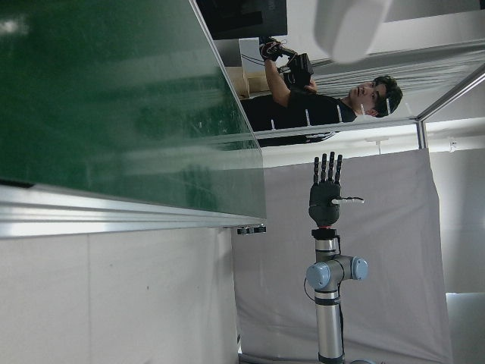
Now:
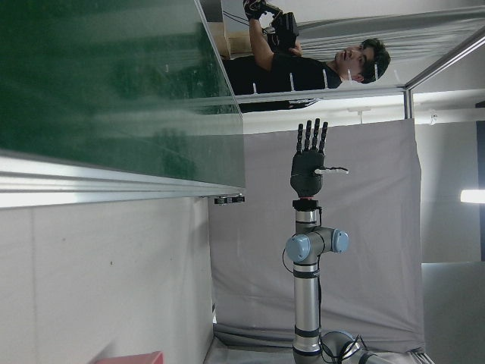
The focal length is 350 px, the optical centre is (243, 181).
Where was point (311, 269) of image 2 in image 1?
[332, 296]
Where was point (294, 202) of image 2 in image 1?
[313, 231]
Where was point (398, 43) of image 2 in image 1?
[411, 75]
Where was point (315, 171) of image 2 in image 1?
[332, 201]
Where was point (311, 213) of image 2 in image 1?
[330, 242]
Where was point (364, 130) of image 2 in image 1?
[379, 161]
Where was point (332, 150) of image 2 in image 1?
[348, 181]
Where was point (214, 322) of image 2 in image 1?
[240, 352]
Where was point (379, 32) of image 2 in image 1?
[391, 67]
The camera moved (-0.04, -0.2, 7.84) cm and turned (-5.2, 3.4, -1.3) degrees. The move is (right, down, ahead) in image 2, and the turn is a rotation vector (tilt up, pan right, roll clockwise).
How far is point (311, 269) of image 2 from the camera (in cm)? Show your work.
In image 1: (332, 296)
Lens distortion: small
Corrected for the turn = (332, 296) rotated by (5.2, -3.4, 1.3) degrees = (306, 262)
Parallax in y = 262 − 269 = -7 px, too small to triangulate
Depth by eye ≈ 107.9 cm
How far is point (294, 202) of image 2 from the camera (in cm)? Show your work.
In image 1: (313, 231)
Lens distortion: small
Corrected for the turn = (313, 231) rotated by (5.2, -3.4, 1.3) degrees = (290, 200)
Parallax in x = 290 − 294 = -4 px, too small to triangulate
Depth by eye ≈ 123.0 cm
